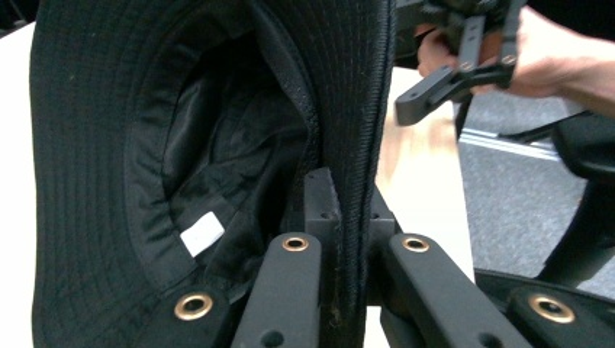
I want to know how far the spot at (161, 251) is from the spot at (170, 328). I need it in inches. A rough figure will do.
8 in
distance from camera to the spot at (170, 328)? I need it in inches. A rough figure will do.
2 in
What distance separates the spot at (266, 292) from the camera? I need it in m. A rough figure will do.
0.05 m
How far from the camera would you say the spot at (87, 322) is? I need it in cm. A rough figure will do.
19 cm
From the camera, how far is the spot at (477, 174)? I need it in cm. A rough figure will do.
116 cm
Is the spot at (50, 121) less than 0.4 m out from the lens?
Yes
